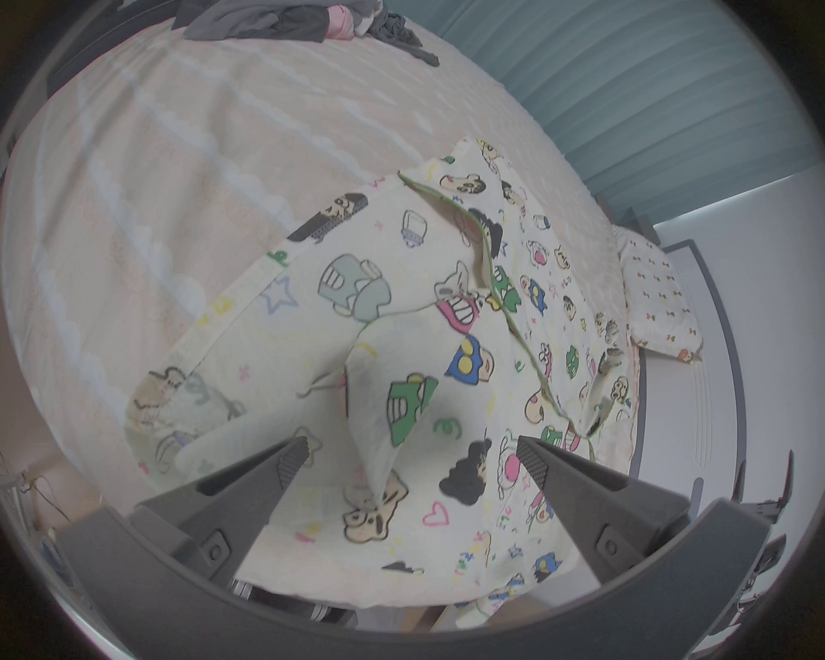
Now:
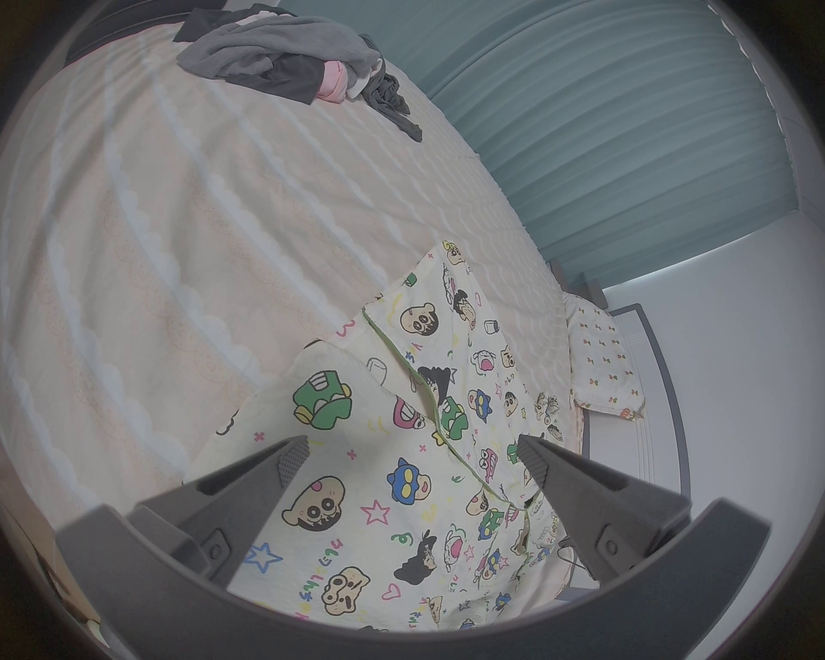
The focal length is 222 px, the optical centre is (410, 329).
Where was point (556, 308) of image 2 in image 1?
[606, 237]
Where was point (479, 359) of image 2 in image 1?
[532, 248]
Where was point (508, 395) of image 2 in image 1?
[566, 299]
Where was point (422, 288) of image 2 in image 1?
[461, 166]
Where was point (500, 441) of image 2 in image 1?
[558, 343]
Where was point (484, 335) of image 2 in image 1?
[535, 228]
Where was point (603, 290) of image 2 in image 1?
[654, 226]
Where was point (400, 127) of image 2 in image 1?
[415, 55]
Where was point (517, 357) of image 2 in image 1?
[571, 264]
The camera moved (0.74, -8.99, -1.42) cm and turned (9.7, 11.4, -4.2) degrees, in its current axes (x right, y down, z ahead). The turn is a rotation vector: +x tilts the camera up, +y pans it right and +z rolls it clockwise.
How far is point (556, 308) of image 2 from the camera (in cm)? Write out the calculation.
Match in image 1: (606, 237)
Lens distortion: too large to triangulate
Estimated depth ≈ 86.4 cm
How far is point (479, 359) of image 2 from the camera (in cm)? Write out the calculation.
Match in image 1: (532, 248)
Lens distortion: too large to triangulate
Estimated depth ≈ 31.4 cm
